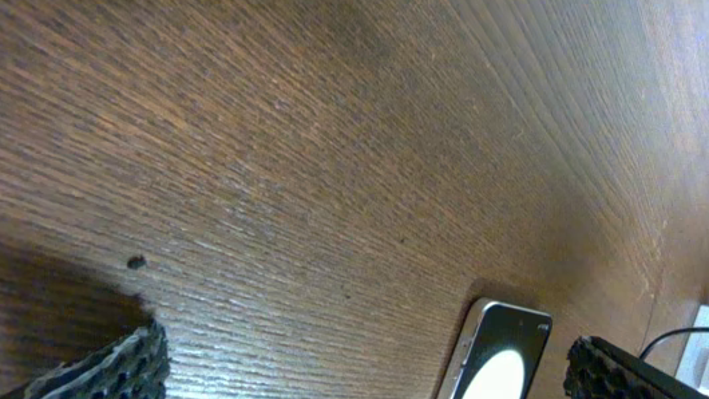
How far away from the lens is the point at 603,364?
0.084 metres

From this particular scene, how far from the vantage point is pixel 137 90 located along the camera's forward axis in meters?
0.090

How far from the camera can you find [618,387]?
3.11 inches

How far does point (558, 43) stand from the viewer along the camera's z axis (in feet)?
0.615

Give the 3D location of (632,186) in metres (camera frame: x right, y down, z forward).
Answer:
(0.187, -0.009, 0.281)

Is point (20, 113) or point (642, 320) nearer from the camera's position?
point (20, 113)

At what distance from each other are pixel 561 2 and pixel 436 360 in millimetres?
161

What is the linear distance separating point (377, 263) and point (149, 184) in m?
0.074

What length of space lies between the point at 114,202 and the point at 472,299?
14.2 cm

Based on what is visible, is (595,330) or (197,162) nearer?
(197,162)

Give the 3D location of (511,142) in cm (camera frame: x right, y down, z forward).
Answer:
(6.6, -2.4, 17.9)

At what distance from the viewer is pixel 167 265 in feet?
0.328

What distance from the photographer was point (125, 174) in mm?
91

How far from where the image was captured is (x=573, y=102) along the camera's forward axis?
207 millimetres

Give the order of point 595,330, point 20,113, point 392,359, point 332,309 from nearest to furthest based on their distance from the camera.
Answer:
point 20,113, point 332,309, point 392,359, point 595,330

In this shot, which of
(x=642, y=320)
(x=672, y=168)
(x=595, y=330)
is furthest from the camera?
(x=642, y=320)

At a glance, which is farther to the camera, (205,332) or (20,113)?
(205,332)

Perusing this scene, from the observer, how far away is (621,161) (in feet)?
0.854

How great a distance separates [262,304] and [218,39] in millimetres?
67

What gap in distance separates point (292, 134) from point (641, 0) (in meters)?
0.235

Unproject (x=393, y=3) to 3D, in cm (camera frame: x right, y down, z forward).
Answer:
(1.2, -5.7, 12.6)

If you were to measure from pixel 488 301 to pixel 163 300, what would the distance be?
129mm

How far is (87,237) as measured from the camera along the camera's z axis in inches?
3.51
